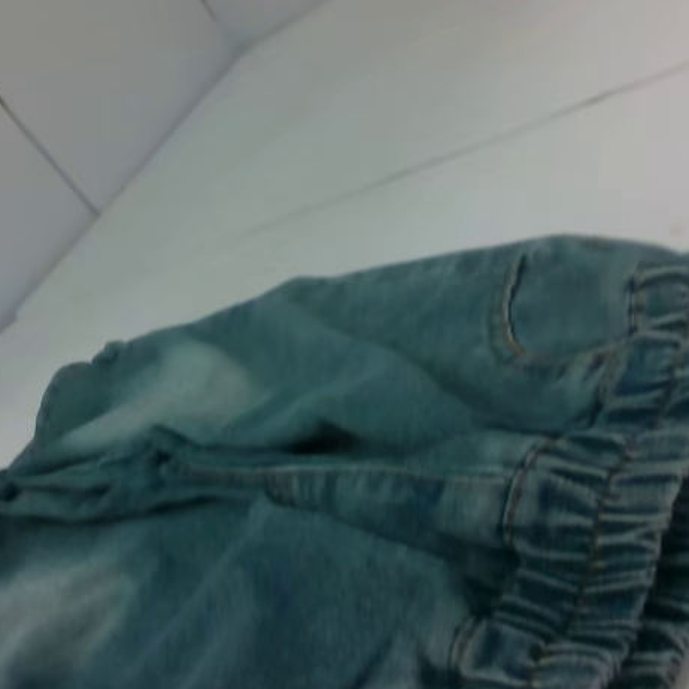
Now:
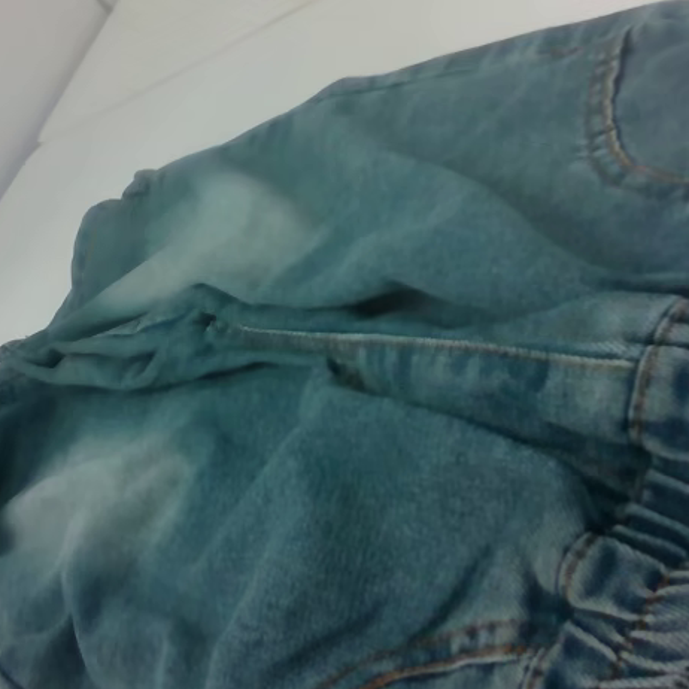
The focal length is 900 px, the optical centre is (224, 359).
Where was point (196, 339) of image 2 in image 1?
[150, 474]
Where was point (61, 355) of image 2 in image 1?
[18, 490]
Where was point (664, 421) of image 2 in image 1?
[530, 526]
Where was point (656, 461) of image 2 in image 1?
[524, 561]
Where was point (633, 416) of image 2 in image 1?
[506, 522]
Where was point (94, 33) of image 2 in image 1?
[80, 232]
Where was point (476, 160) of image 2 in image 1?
[401, 342]
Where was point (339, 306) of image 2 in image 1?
[279, 447]
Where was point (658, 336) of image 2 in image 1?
[528, 462]
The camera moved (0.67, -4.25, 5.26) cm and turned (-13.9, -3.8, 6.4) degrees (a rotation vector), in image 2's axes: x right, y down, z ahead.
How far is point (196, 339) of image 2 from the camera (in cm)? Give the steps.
In image 1: (150, 474)
Lens distortion: small
Without the rotation = (150, 474) rotated by (13.9, 3.8, -6.4) degrees = (211, 259)
Disparity in y = 259 - 339 = -80 px
Pixels from centre = 259 - 359 = -100 px
Depth = (focal length · move down - pixels from centre · move ahead) / disparity = (900 · (-4.25) - (-100) · 5.26) / (-80) = (-3825 - (-526)) / (-80) = -3299 / (-80) = 41.2 cm
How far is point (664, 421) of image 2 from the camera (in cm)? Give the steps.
In image 1: (530, 526)
Lens distortion: small
Without the rotation = (530, 526) rotated by (13.9, 3.8, -6.4) degrees = (599, 269)
Disparity in y = 269 - 421 = -152 px
Pixels from centre = 269 - 359 = -90 px
Depth = (focal length · move down - pixels from centre · move ahead) / disparity = (900 · (-4.25) - (-90) · 5.26) / (-152) = (-3825 - (-473.4)) / (-152) = -3351.6 / (-152) = 22.1 cm
